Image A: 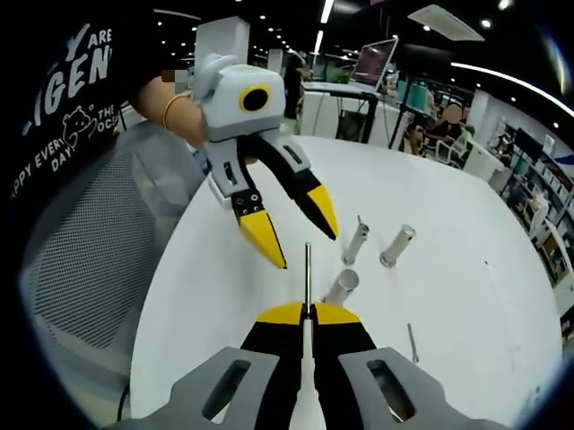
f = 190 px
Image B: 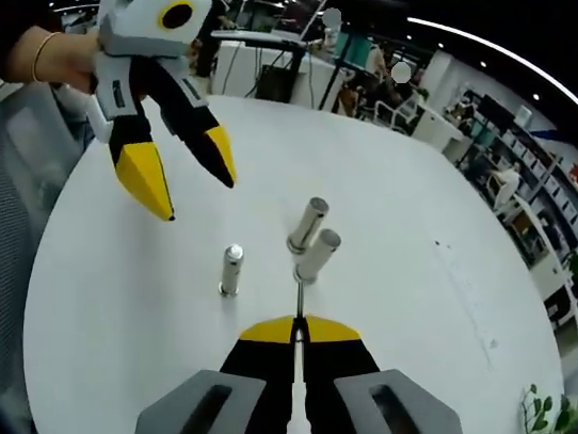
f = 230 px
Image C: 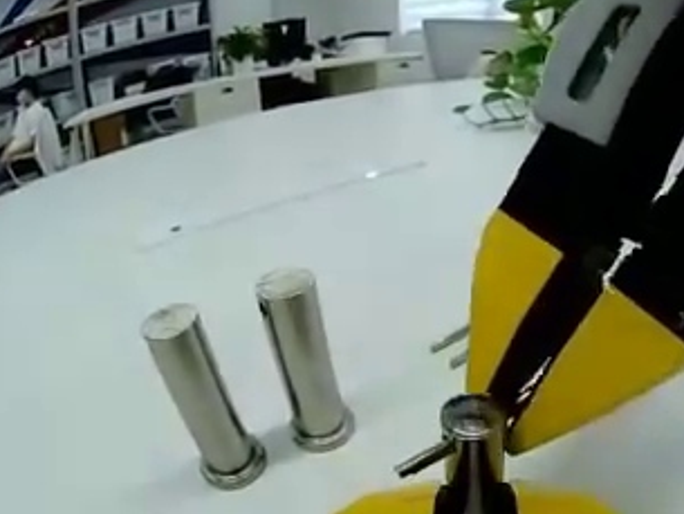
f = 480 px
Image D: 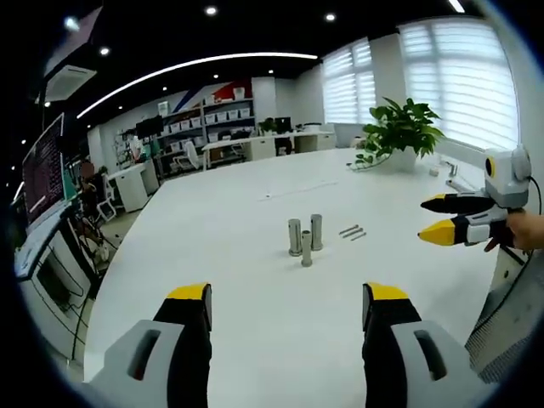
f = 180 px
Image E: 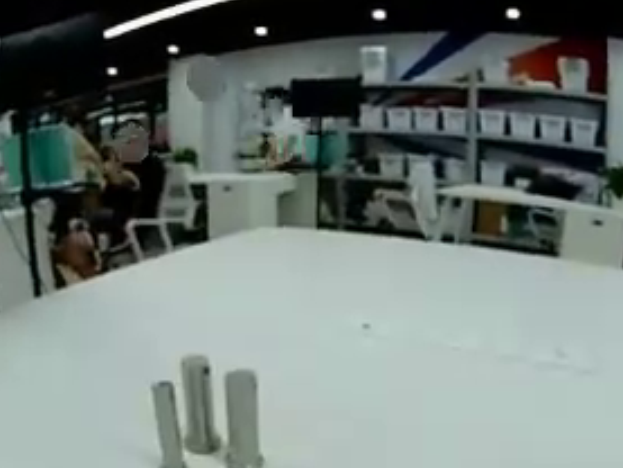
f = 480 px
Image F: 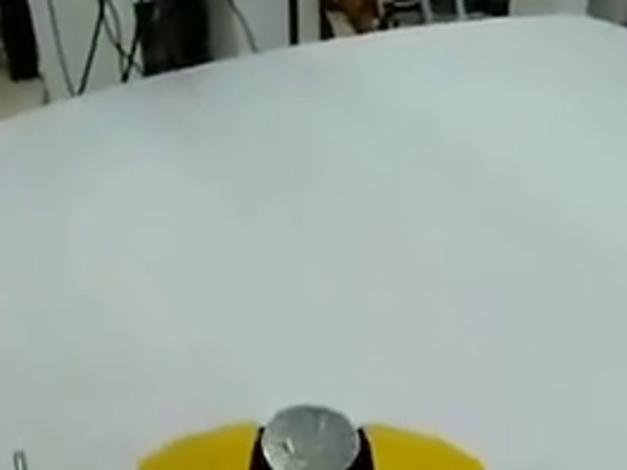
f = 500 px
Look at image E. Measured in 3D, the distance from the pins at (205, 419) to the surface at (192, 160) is 4547 mm.
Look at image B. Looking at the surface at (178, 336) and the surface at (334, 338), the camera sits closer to the surface at (334, 338).
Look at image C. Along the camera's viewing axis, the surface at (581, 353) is 80 mm out.
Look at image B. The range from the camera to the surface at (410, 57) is 4028 mm.
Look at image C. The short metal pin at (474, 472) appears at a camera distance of 91 mm.
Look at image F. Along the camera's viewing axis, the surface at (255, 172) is 308 mm out.
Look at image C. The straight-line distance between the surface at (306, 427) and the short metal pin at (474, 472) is 85 mm.
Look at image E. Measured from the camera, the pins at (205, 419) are 286 mm away.
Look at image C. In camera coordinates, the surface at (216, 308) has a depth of 270 mm.
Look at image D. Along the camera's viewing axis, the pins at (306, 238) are 261 mm out.
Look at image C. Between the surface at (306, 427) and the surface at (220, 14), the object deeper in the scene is the surface at (220, 14).
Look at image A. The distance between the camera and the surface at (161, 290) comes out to 173 mm.
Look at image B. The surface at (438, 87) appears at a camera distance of 4005 mm.
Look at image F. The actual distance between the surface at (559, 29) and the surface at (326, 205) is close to 592 mm.
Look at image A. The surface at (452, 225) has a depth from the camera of 314 mm.
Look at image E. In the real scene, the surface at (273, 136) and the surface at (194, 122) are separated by 1812 mm, point to point.
